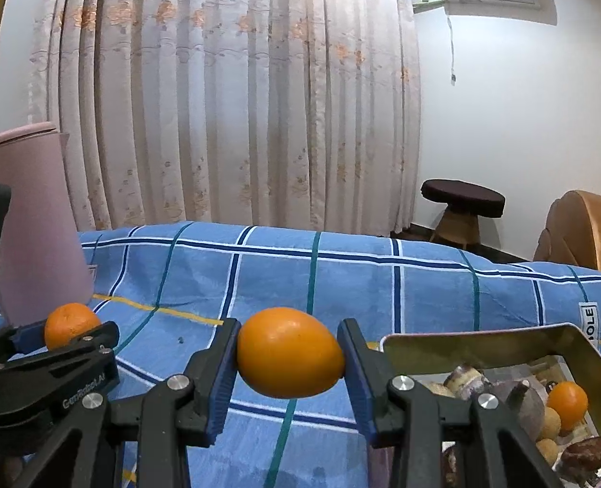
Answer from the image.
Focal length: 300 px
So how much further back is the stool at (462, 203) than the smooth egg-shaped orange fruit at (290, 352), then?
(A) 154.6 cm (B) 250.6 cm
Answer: (A)
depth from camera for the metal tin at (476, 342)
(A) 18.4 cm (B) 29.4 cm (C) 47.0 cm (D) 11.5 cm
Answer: (A)
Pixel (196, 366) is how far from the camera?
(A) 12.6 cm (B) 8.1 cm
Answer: (B)
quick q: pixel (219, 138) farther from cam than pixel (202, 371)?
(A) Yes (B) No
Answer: (A)
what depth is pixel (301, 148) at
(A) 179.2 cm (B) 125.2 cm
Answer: (B)
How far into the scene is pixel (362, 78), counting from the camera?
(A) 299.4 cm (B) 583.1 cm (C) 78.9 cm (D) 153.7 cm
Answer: (D)
